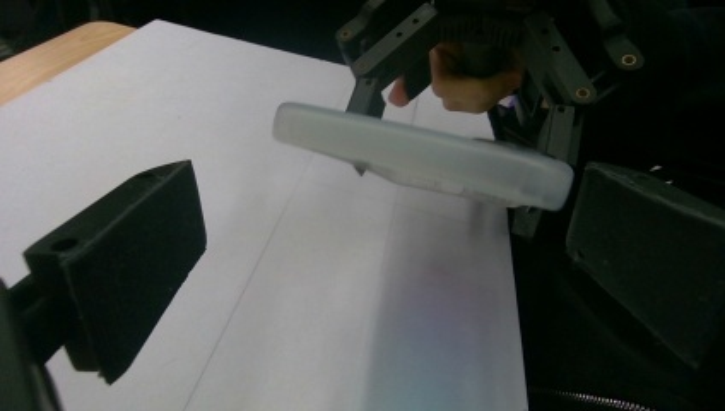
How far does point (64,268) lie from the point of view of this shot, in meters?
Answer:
approx. 0.053 m
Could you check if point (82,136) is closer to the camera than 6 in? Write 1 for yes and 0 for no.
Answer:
0
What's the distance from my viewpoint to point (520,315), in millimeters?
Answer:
approx. 294 mm
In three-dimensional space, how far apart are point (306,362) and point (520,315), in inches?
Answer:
approx. 6.8 in
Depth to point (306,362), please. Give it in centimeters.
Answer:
approx. 23.6 cm
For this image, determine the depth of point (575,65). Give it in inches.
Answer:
approx. 6.0 in
